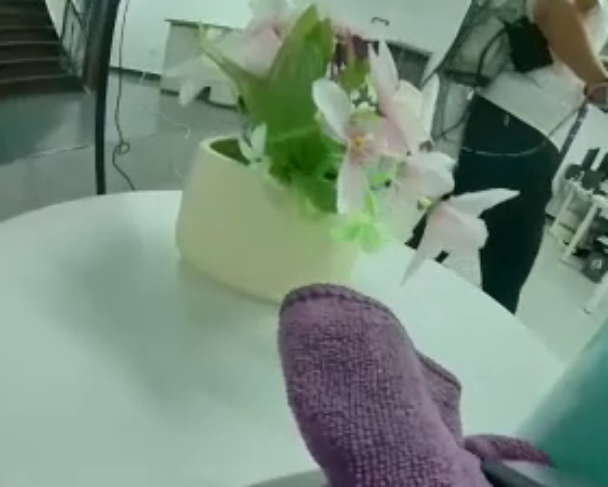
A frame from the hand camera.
Tell me the distance from the viewpoint to the point at <461, 53>. No need to be exact. Spell it out.
Answer: Seventy-nine centimetres
how far between the point at <399, 24> and the point at <461, 53>
No need to be exact. Spell it out.
Answer: Two hundred fifty-one centimetres
At what distance from the camera does the point at <399, 24> appear? No need to be exact. Spell it out.
Answer: Two hundred seventy-seven centimetres
Guess how far the point at <297, 260> is from the lens. No need to be exact. Spell it out.
Answer: Twenty centimetres
Does the point at <472, 37> appear closer to the camera than the point at <180, 440> in this picture?
Answer: No
In this photo, does the point at <377, 414> lie less than 10 centimetres from the point the shot was taken from?
Answer: Yes
